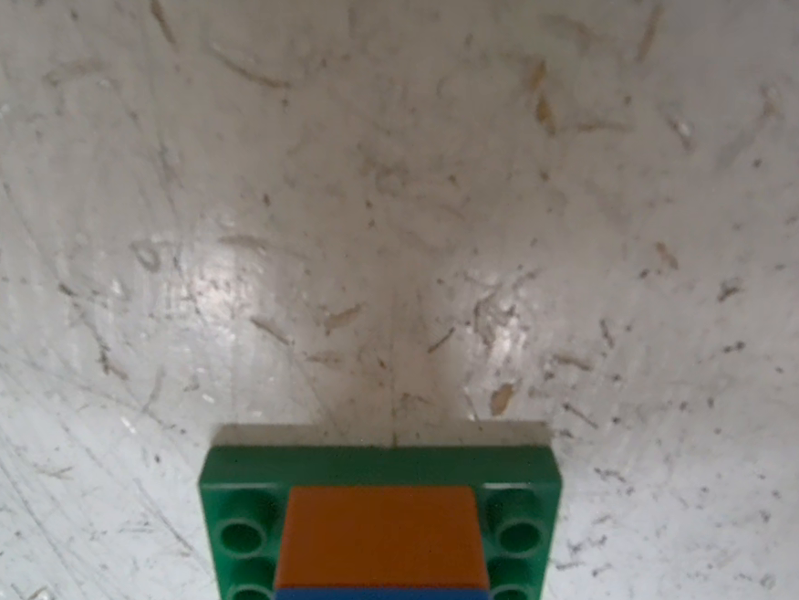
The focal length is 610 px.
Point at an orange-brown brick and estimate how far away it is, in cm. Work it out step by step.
Position in the image: (362, 537)
Opposite edges: (282, 537), (481, 538)
Span in pixels = sqrt((481 - 282)**2 + (538 - 537)**2) = 199 px
Real span ~ 3.0 cm
Distance = focal length * real span / span in pixels = 610 * 3.0 / 199 = 9.2 cm
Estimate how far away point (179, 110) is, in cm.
8.3
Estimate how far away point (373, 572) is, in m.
0.088
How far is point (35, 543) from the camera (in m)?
0.124
